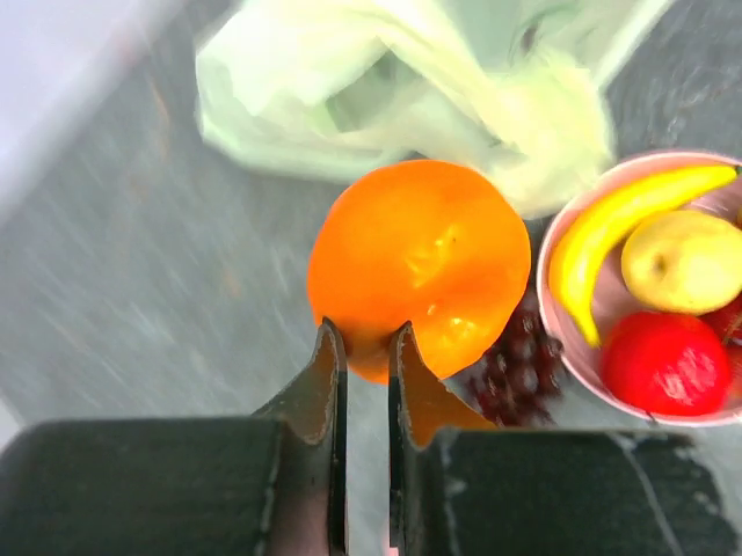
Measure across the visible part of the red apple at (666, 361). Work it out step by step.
Physical size: about 6.5 cm
Edges: (661, 414), (672, 314)
Size in pixels = sqrt((672 - 661)^2 + (414 - 314)^2) = 101 px
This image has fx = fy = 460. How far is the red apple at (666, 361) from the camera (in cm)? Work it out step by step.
Depth = focal length * physical size / size in pixels = 460 * 6.5 / 101 = 29.6 cm
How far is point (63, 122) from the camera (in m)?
0.478
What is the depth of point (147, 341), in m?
0.454
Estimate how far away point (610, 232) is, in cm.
33.1
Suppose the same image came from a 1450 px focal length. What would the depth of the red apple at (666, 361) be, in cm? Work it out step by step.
Depth = focal length * physical size / size in pixels = 1450 * 6.5 / 101 = 93.3 cm
